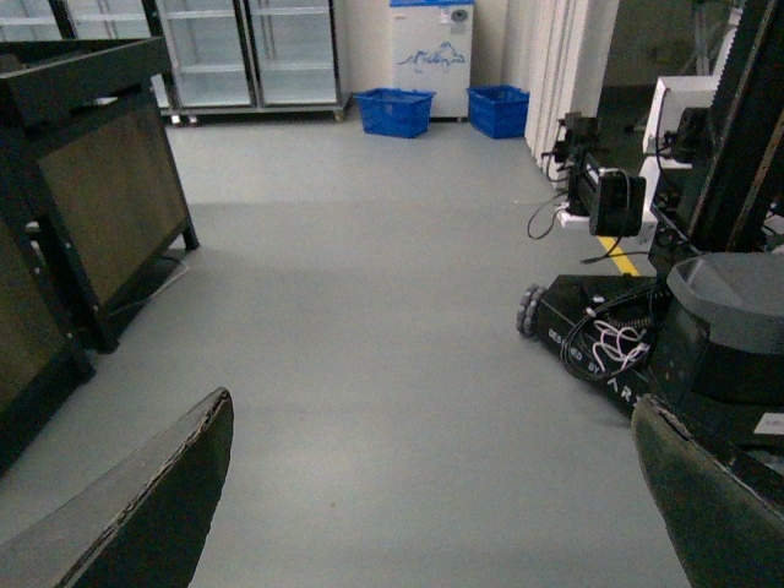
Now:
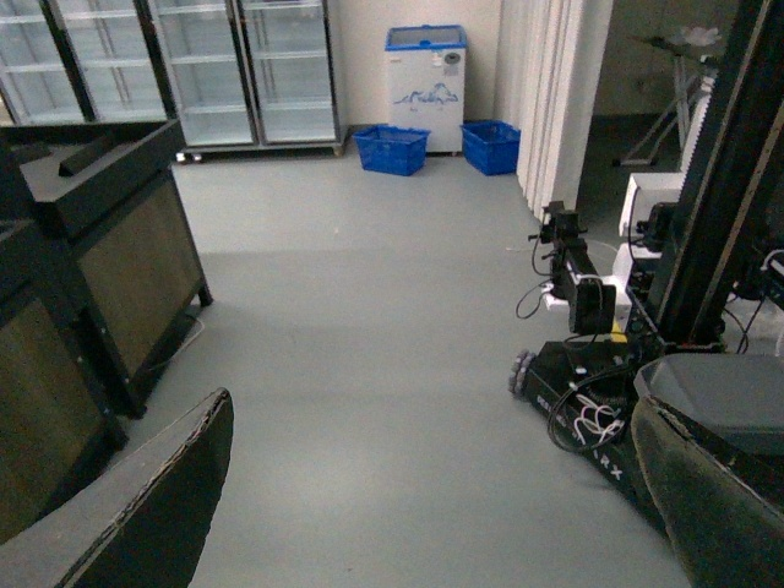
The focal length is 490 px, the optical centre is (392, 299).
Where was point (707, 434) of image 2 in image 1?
on the gripper
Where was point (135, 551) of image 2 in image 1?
on the gripper
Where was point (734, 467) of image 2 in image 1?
on the gripper
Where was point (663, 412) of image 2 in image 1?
on the gripper
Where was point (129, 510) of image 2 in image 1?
on the gripper
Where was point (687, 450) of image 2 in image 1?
on the gripper
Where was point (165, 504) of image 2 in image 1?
on the gripper
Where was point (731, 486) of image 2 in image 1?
on the gripper
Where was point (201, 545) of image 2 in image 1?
on the gripper
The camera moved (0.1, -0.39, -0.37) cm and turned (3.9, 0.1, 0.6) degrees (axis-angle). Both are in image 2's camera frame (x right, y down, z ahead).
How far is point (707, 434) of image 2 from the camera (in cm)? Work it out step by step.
Match in image 1: it moves with the camera, so can't triangulate
Estimated depth: about 8.4 cm
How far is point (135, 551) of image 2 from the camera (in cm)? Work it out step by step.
Match in image 1: it moves with the camera, so can't triangulate
Estimated depth: about 6.9 cm
